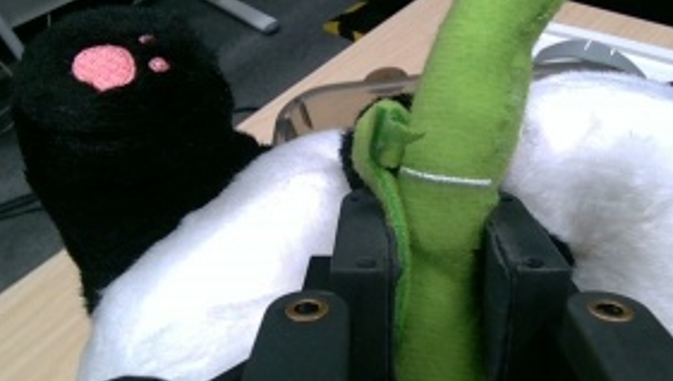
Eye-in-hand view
- the spot at <298, 61> or the spot at <437, 250> in front: the spot at <437, 250>
- farther from viewpoint the spot at <410, 271> vs the spot at <250, 8>: the spot at <250, 8>
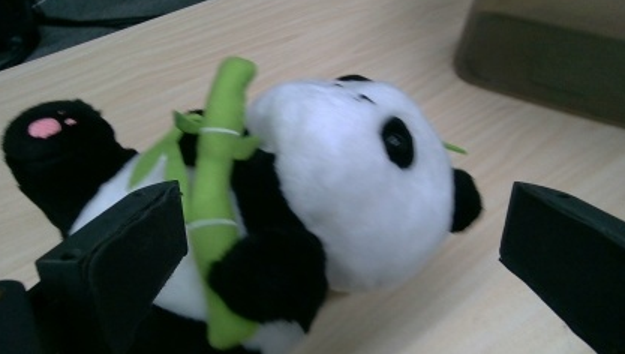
- the spot at <155, 242> or the green bamboo stalk at pixel <216, 182> in front: the spot at <155, 242>
- farther from viewpoint the spot at <132, 20> vs the panda at pixel <348, 191>: the spot at <132, 20>
